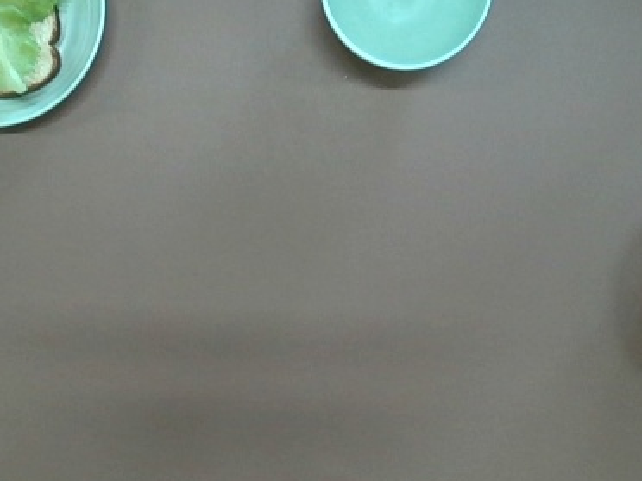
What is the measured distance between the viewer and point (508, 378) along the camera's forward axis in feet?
2.017

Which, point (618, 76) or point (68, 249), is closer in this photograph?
point (68, 249)

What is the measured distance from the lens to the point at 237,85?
57.1 cm

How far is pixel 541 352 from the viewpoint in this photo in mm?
616

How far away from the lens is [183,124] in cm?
56.9

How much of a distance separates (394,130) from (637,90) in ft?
0.700

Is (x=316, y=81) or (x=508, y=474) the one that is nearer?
(x=316, y=81)

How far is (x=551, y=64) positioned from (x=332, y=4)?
199 mm

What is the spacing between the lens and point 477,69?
1.938ft

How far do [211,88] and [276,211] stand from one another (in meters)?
0.119

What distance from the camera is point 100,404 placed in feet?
1.900

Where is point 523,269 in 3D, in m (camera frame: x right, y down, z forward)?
(0.177, 0.026, 0.609)

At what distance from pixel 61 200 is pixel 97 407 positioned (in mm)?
187

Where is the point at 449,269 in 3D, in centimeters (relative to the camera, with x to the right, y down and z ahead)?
(11.1, 2.6, 60.2)

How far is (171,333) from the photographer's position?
1.904 ft

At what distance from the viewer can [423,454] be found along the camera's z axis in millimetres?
612

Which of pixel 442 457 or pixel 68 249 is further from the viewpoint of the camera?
pixel 442 457

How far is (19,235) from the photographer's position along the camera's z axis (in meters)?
0.562

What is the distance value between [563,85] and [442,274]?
0.193m

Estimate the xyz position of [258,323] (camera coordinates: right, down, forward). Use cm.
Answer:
(-5.6, 7.3, 58.7)

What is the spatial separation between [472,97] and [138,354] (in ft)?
1.203
